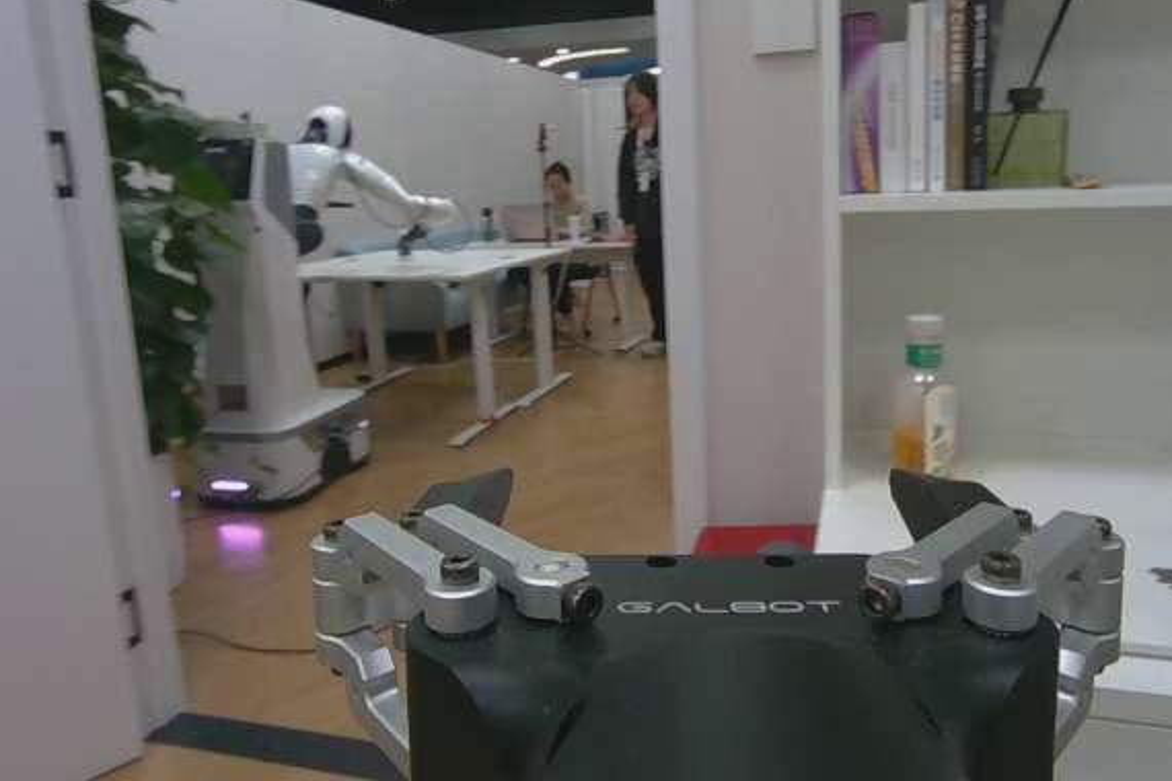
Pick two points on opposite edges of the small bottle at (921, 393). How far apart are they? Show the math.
Physical size ≈ 6.6 cm
Endpoints: (896, 392), (955, 395)
Size in pixels = √((955 - 896)² + (395 - 392)²) = 59 px
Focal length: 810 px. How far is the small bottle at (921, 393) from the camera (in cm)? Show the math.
Distance from the camera = focal length · physical size / size in pixels = 810 · 6.6 / 59 = 90.6 cm
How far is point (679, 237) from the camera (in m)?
1.189
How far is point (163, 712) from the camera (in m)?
1.706
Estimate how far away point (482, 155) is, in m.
5.587
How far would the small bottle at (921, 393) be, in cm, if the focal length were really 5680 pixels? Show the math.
Distance from the camera = focal length · physical size / size in pixels = 5680 · 6.6 / 59 = 635.4 cm
